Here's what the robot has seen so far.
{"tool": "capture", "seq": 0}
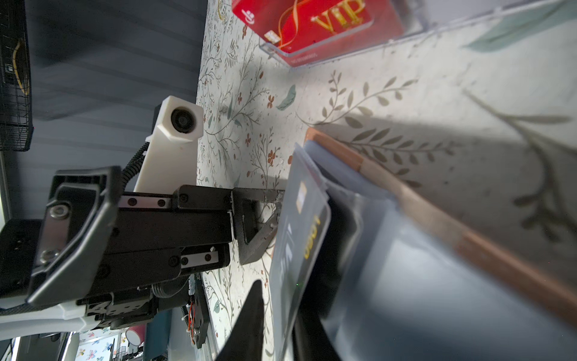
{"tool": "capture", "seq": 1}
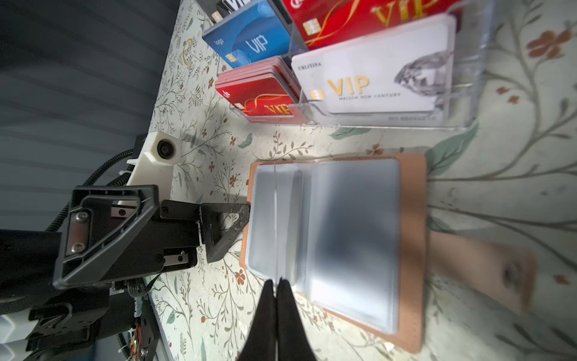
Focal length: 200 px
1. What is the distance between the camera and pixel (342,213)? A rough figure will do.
5 in
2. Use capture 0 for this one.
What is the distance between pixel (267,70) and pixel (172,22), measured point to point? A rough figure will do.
18 in
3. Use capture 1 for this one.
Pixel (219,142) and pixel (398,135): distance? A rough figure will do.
9 in
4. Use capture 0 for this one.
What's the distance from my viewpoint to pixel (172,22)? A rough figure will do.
19 in
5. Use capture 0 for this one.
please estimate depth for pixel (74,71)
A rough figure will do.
17 in
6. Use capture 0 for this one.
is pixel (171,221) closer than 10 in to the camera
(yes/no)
yes
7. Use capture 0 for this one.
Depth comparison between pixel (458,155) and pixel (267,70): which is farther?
pixel (267,70)
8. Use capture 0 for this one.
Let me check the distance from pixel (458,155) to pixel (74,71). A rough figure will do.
26 in
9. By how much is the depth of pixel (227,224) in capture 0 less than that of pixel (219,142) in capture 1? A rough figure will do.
4 in
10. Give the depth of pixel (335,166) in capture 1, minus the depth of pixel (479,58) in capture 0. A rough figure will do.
3 in
